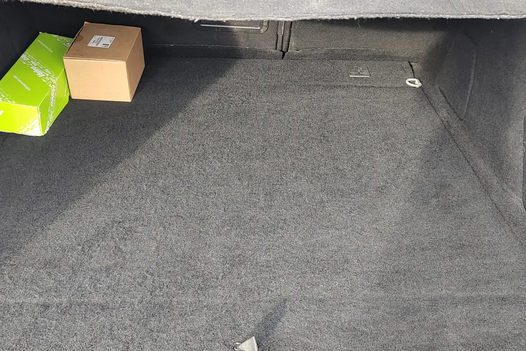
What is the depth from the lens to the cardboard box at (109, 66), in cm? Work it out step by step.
Opposite edges: (63, 61), (144, 61)
Physical span parallel to the image plane ≈ 21.9 cm
Apparent span = 144 − 63 = 81 px
Focal length ≈ 500 px
Depth = focal length × physical span ÷ apparent span = 500 × 21.9 ÷ 81 = 135.2 cm
